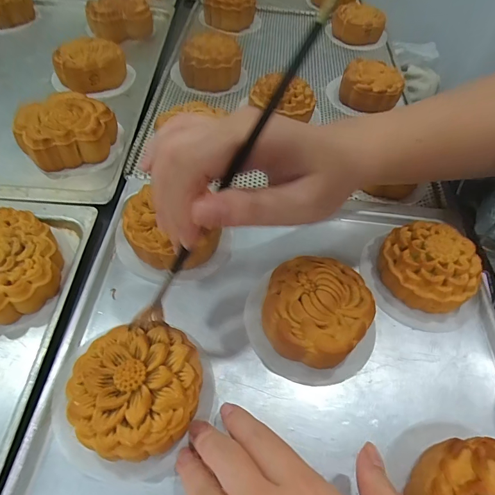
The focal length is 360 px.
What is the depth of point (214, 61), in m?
0.420
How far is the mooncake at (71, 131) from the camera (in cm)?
36.0
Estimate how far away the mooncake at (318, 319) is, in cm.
25.9
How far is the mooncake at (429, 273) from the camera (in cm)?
29.0
